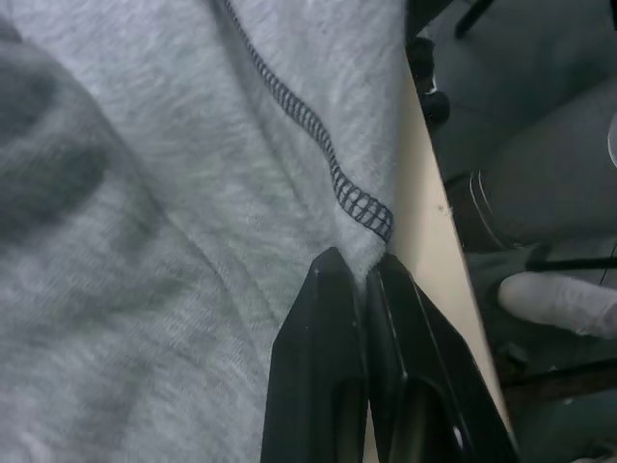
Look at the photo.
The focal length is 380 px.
lens-to-spot at (x=130, y=167) distance	9.5 cm.
lens-to-spot at (x=165, y=173) distance	9.7 cm.
lens-to-spot at (x=252, y=161) distance	9.6 cm.
lens-to-spot at (x=250, y=215) distance	9.7 cm.
lens-to-spot at (x=91, y=391) distance	8.2 cm.
